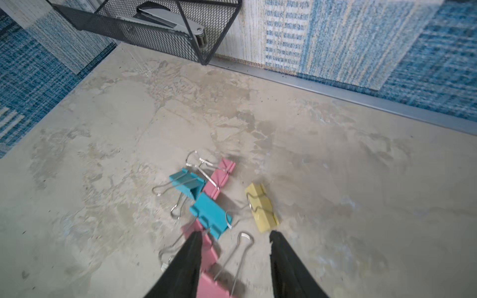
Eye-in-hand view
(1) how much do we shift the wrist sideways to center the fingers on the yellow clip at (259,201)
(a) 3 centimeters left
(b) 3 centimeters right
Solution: (b)
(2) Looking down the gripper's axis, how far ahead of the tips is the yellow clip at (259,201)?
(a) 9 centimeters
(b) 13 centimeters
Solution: (a)
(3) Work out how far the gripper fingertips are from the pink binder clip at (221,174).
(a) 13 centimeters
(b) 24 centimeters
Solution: (a)
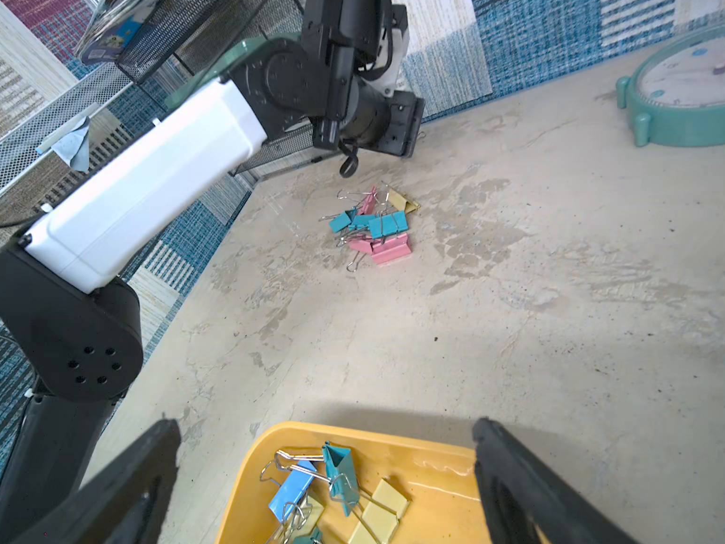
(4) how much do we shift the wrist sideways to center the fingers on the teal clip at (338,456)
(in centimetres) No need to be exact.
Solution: 1 centimeter right
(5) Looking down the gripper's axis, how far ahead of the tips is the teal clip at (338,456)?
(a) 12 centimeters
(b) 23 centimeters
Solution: (a)
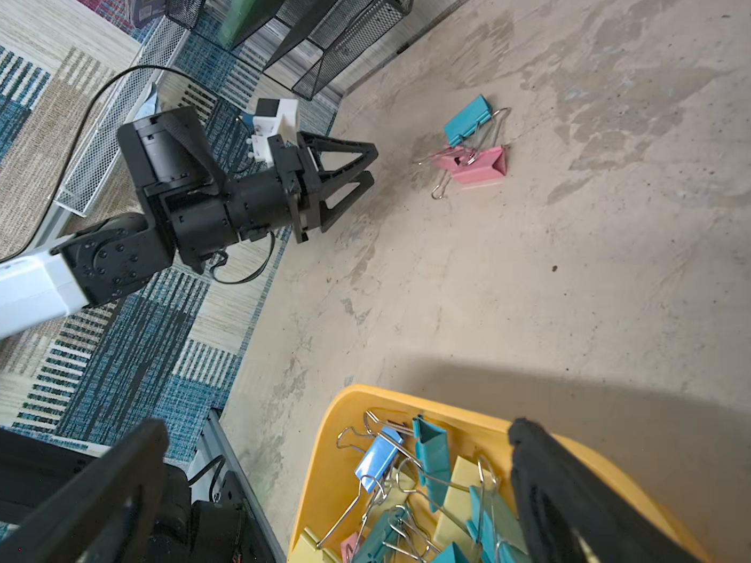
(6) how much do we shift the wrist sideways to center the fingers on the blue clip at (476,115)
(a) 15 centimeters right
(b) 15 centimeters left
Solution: (a)
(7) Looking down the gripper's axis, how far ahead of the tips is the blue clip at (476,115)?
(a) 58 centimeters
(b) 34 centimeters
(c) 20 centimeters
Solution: (b)
